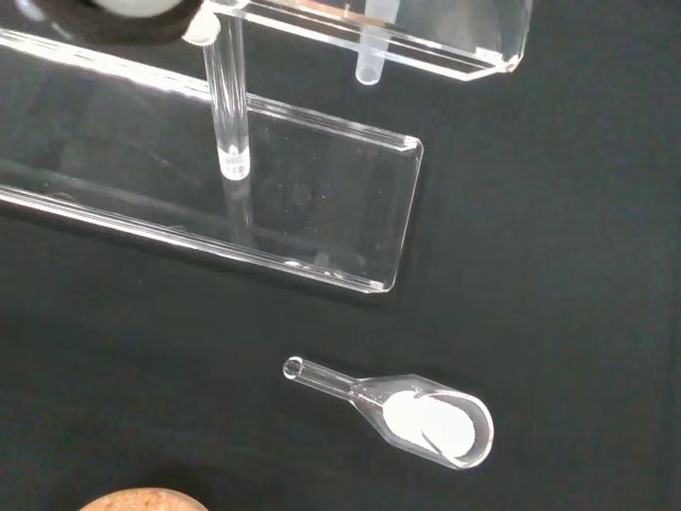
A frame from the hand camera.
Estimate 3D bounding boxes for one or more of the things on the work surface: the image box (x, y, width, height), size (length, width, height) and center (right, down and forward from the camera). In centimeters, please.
- glass scoop: [283, 357, 211, 112], [10.5, 3.4, 1.6], [2.3, 7.3, 31.9] cm

